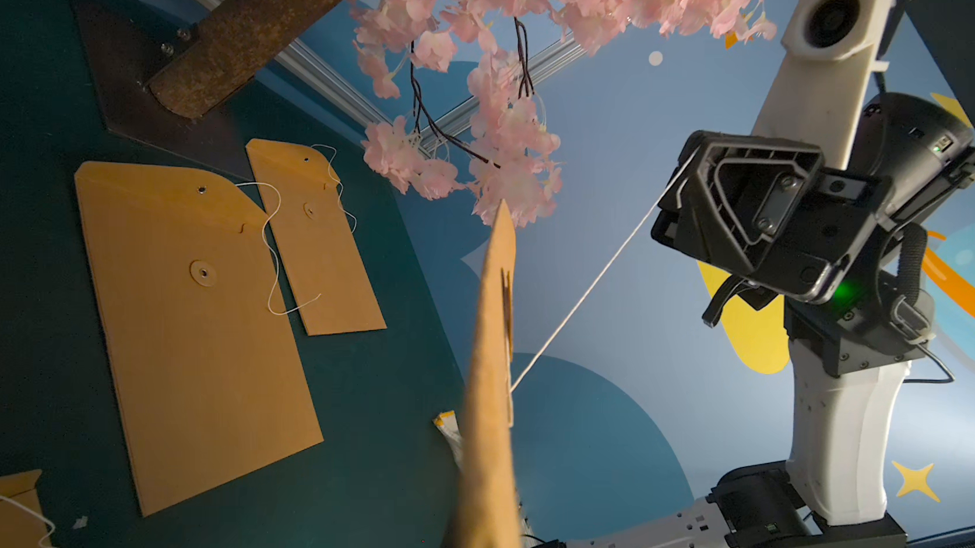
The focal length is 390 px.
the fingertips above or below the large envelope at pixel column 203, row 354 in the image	Below.
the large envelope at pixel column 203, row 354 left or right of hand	Left.
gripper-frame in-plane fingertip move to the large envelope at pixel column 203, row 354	Left 21.9cm; down 9.9cm.
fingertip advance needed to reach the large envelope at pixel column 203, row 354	20.0cm.
